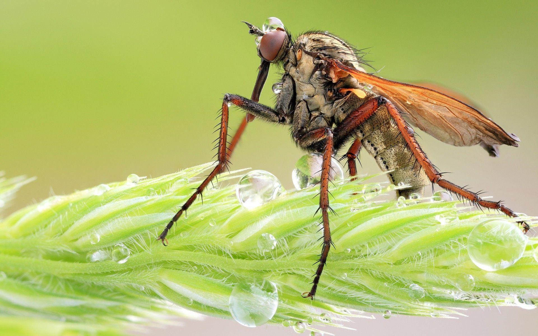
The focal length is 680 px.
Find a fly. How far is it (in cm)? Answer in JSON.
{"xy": [353, 117], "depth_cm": 3.0}
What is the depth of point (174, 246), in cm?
2.1
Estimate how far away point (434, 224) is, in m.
0.020
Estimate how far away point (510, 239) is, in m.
0.019
